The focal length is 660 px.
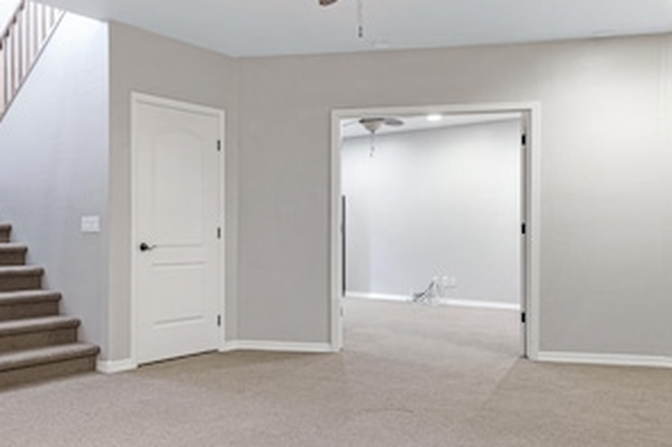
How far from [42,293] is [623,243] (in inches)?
182

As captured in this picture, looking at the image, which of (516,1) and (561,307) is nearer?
(516,1)

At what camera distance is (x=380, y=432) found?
3.56 m

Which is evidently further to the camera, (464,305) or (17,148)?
(464,305)

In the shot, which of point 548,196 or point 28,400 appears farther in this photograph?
point 548,196

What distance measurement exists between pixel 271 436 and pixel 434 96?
11.5 feet

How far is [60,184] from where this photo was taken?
5.12 metres

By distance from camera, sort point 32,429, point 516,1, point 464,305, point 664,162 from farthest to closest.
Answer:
point 464,305
point 664,162
point 516,1
point 32,429

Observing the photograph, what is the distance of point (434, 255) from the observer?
9.97 meters

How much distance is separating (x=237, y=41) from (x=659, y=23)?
3176 mm

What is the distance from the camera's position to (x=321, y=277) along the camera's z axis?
5855mm

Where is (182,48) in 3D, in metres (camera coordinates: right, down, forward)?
(-1.30, -1.46, 5.43)

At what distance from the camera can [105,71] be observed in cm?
480

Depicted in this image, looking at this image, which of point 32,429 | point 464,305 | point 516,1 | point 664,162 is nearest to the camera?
point 32,429

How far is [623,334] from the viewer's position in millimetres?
5683

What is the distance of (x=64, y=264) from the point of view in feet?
16.4

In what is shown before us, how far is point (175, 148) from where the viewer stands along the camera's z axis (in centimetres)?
538

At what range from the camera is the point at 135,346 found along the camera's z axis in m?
4.96

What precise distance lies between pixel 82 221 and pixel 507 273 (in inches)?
246

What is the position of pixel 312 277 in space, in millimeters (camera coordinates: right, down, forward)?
(-240, 483, 5861)

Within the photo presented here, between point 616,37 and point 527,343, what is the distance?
8.33 ft

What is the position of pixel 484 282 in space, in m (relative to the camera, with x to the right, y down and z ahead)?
(1.98, 0.83, 9.59)

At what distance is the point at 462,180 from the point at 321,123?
4.25 metres
